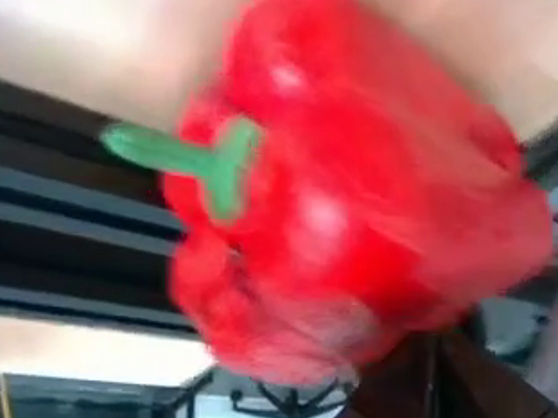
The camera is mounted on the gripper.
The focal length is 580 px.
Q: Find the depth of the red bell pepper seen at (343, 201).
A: 80 millimeters
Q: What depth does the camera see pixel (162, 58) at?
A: 124 millimeters
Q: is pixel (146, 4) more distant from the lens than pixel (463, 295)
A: yes
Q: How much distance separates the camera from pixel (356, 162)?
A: 81 millimeters
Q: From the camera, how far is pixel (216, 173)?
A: 96 millimeters
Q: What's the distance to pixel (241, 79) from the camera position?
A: 99 millimeters
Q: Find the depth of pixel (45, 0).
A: 113 millimeters
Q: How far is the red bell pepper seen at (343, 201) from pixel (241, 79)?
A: 32 millimeters
